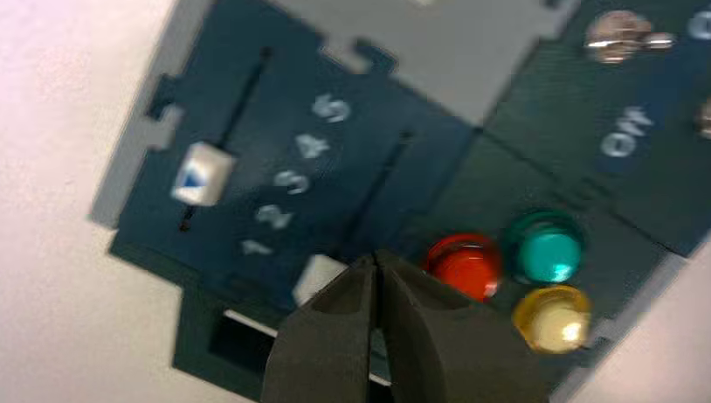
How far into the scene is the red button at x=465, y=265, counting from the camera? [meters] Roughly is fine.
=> around 0.14 m
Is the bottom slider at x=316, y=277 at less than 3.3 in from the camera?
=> no
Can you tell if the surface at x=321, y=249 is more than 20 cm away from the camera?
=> no
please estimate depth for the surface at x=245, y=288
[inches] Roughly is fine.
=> around 6 in
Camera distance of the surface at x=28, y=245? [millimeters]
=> around 142 mm
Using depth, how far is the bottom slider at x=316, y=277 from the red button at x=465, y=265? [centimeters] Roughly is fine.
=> around 6 cm
